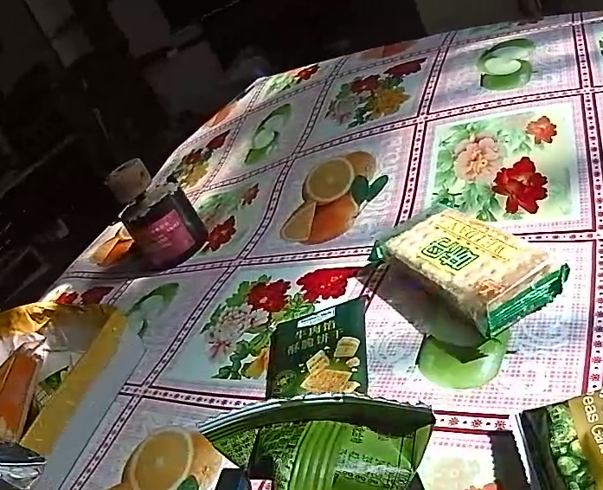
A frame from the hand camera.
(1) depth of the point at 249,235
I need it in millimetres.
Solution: about 423 mm
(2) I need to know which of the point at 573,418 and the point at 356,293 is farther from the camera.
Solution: the point at 356,293
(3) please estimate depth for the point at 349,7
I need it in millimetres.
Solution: about 2326 mm
